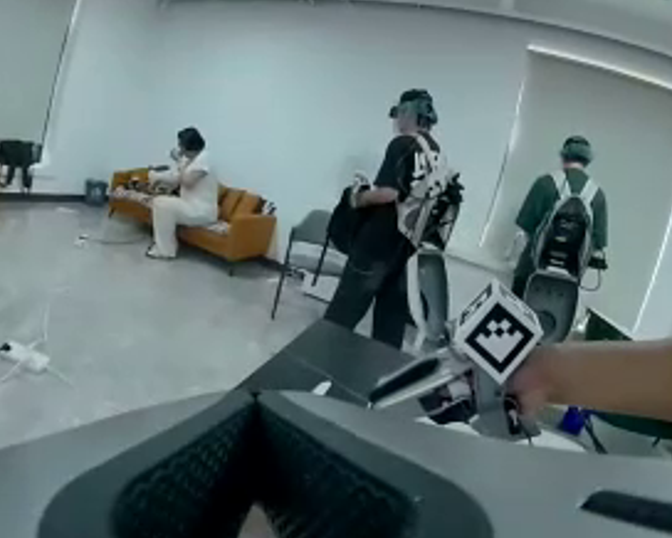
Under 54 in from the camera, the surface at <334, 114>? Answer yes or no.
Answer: no
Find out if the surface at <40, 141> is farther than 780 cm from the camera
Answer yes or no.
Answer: no
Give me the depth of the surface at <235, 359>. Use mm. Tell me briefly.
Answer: The estimated depth of the surface at <235, 359> from the camera is 2079 mm.
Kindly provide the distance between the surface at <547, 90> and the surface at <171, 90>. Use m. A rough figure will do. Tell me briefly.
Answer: The 3D distance between the surface at <547, 90> and the surface at <171, 90> comes to 4.05 m.
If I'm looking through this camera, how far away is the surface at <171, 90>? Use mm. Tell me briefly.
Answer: The surface at <171, 90> has a depth from the camera of 3867 mm.
